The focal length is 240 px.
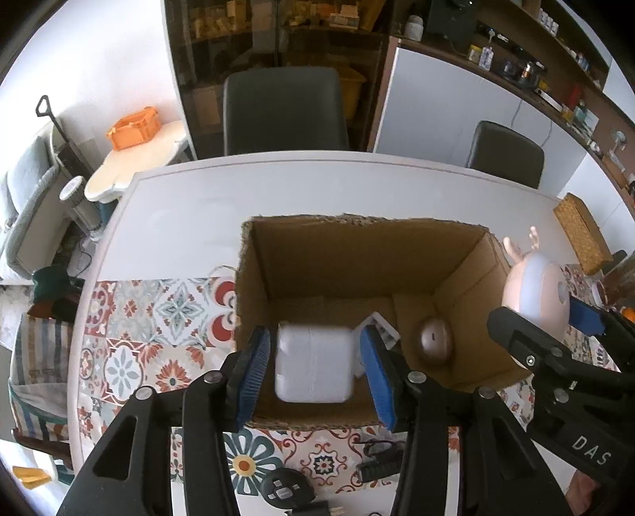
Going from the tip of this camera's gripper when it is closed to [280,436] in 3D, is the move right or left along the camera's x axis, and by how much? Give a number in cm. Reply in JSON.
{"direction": "left", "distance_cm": 3.9}

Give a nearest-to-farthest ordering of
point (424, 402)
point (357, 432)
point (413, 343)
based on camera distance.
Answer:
point (424, 402)
point (357, 432)
point (413, 343)

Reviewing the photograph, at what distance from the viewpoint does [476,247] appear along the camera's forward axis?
0.213m

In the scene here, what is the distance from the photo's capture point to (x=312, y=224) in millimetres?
184

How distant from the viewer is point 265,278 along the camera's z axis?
0.808 ft

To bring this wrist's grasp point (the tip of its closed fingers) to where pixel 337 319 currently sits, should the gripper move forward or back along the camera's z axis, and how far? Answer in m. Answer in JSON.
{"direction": "forward", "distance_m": 0.157}

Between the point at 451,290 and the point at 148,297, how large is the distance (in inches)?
16.41

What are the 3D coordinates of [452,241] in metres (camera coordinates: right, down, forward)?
(0.131, -0.027, 0.206)

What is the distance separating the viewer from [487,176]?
1.665 ft

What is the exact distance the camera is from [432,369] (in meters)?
0.259

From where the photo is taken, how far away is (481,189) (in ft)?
1.559

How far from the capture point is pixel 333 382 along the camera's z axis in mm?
95

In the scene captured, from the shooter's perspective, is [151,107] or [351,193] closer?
[351,193]

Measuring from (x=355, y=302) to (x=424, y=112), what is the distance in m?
0.908

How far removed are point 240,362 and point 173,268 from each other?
0.309m

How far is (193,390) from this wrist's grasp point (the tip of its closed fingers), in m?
0.077

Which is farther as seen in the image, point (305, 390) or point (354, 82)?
point (354, 82)

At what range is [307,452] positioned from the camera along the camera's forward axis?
220 mm

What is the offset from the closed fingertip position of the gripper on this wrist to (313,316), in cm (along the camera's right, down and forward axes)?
(-0.1, 2.0, 15.3)

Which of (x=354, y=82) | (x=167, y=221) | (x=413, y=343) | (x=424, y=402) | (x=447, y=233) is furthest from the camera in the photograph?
(x=354, y=82)

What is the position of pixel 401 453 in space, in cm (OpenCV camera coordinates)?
(9.7, 20.7, 20.5)

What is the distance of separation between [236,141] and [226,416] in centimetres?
80.0

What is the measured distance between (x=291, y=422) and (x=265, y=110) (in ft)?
2.586

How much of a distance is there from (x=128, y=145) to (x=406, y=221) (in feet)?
4.909

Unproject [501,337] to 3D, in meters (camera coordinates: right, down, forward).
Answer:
(0.095, 0.035, 0.094)

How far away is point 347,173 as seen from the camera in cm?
44.9

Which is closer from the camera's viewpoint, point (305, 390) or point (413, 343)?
point (305, 390)
